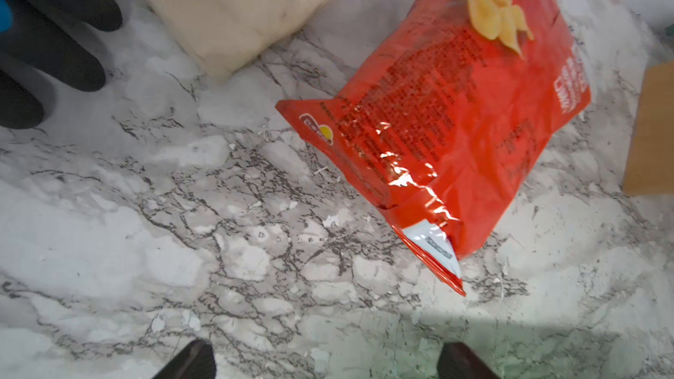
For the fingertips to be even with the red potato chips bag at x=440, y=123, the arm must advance 3 inches.
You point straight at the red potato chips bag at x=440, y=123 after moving 2 inches right and 2 inches up.
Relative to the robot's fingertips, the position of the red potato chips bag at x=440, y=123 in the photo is higher.
